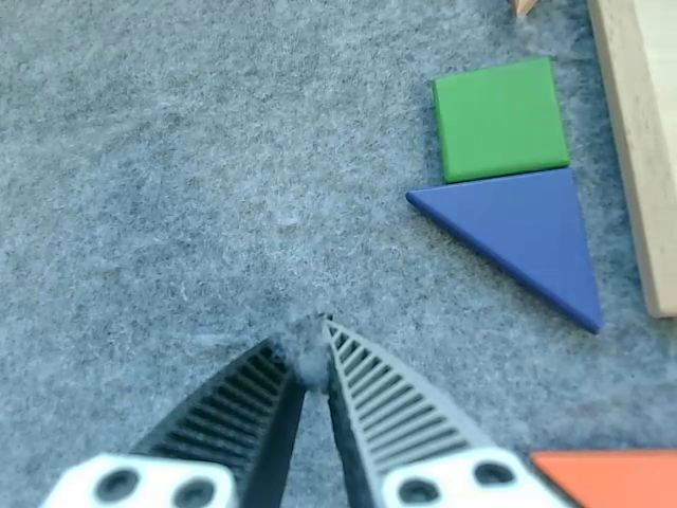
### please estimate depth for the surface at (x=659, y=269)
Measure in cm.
It's 12.7 cm away.

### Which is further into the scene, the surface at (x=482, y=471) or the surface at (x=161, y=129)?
Probably the surface at (x=161, y=129).

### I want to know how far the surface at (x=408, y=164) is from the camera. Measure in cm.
Around 15.5 cm.

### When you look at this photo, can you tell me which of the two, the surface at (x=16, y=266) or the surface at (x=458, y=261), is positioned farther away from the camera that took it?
I'd go with the surface at (x=16, y=266).

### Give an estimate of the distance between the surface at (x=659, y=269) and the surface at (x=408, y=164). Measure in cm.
It comes to 7.6 cm.

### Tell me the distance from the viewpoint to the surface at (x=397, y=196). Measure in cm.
15.4 cm or so.

